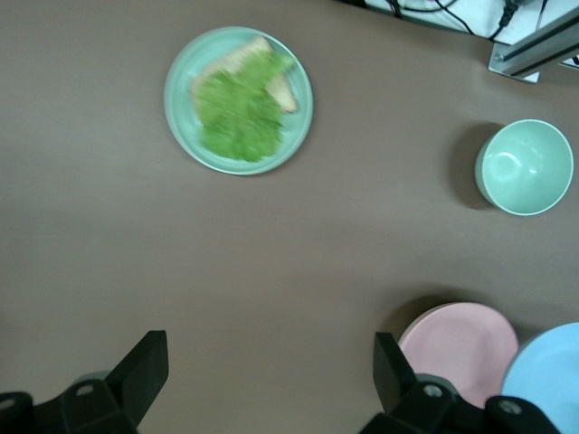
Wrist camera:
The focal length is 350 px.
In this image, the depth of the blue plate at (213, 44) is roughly 47.9 centimetres.
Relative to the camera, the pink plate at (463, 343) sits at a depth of 53.5 centimetres.
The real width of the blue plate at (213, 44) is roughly 21.1 centimetres.
